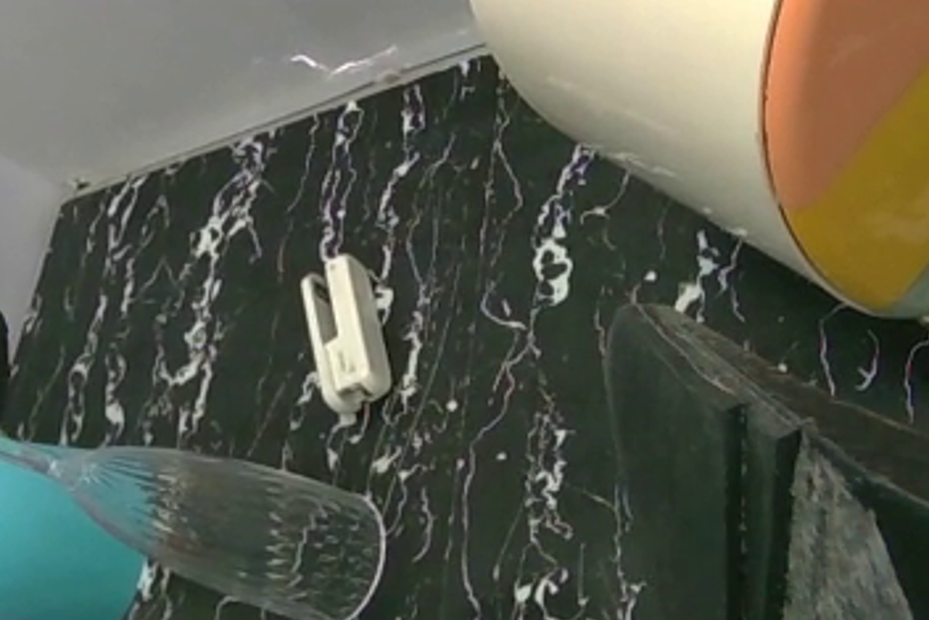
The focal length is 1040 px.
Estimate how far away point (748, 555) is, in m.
0.099
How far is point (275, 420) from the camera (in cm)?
68.7
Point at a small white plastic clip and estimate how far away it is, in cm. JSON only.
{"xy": [344, 325], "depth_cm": 64.6}
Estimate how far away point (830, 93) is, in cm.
30.5
